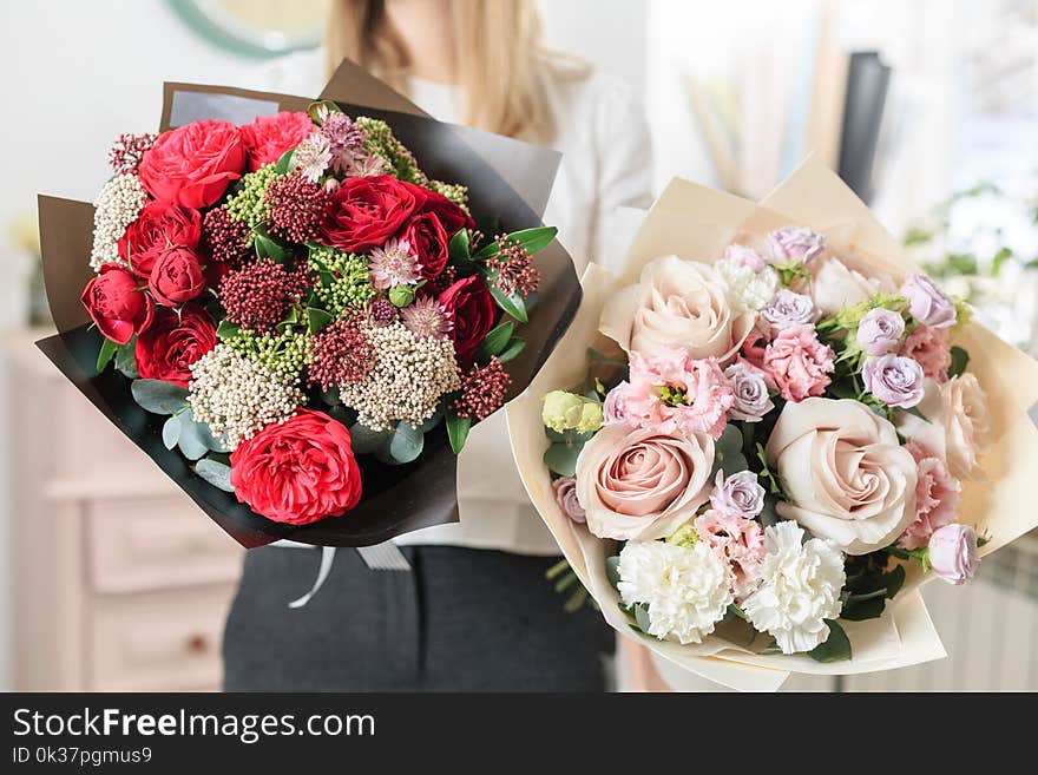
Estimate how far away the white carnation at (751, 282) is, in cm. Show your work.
Edge pixels: (718, 273), (776, 273)
True span ≈ 4.3 cm
Span in pixels = 776 - 718 = 58 px
Focal length ≈ 940 px
Depth = focal length × true span / span in pixels = 940 × 4.3 / 58 = 69.7 cm
